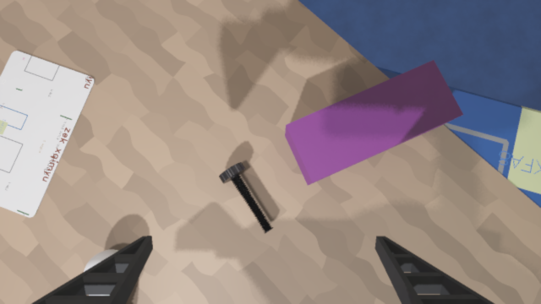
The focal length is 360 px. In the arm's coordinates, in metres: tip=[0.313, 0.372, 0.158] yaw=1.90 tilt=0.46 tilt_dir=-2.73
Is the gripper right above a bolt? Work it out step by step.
Bolt: pixel (244, 192)
Where the gripper would land: (269, 231)
Offset right in the image ≈ -0.012 m
Offset up in the image ≈ 0.020 m
Image right, in the arm's axes = (cos(yaw), sin(yaw)) = (cos(1.90), sin(1.90)) = (-0.323, 0.946)
Image up, in the arm's axes = (-sin(yaw), cos(yaw)) = (-0.946, -0.323)
Move = offset right × image right + offset up × image up = -0.012 × (-0.323, 0.946) + 0.020 × (-0.946, -0.323) = (-0.015, -0.018) m
Target = tip + move = (0.313, 0.372) + (-0.015, -0.018) = (0.298, 0.354) m
Length of the move = √((-0.015)² + (-0.018)²) = 0.023 m
Lined up (within 0.02 m)? 0.023 ≥ 0.02, so no
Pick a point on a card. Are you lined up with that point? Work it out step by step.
Card: pixel (35, 126)
Where the gripper would land: (269, 231)
Offset right in the image ≈ -0.133 m
Offset up in the image ≈ 0.059 m
Image right, in the arm's axes = (cos(yaw), sin(yaw)) = (cos(1.90), sin(1.90)) = (-0.323, 0.946)
Image up, in the arm's axes = (-sin(yaw), cos(yaw)) = (-0.946, -0.323)
Move = offset right × image right + offset up × image up = -0.133 × (-0.323, 0.946) + 0.059 × (-0.946, -0.323) = (-0.013, -0.145) m
Target = tip + move = (0.313, 0.372) + (-0.013, -0.145) = (0.300, 0.227) m
Length of the move = √((-0.013)² + (-0.145)²) = 0.146 m
Lined up (within 0.02 m)? 0.146 ≥ 0.02, so no
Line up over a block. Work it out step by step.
Block: pixel (371, 122)
Where the gripper would land: (269, 231)
Offset right in the image ≈ 0.051 m
Offset up in the image ≈ 0.053 m
Image right, in the arm's axes = (cos(yaw), sin(yaw)) = (cos(1.90), sin(1.90)) = (-0.323, 0.946)
Image up, in the arm's axes = (-sin(yaw), cos(yaw)) = (-0.946, -0.323)
Move = offset right × image right + offset up × image up = 0.051 × (-0.323, 0.946) + 0.053 × (-0.946, -0.323) = (-0.067, 0.031) m
Target = tip + move = (0.313, 0.372) + (-0.067, 0.031) = (0.246, 0.403) m
Length of the move = √((-0.067)² + 0.031²) = 0.074 m
Lined up before moving (within 0.02 m)? 0.074 ≥ 0.02, so no
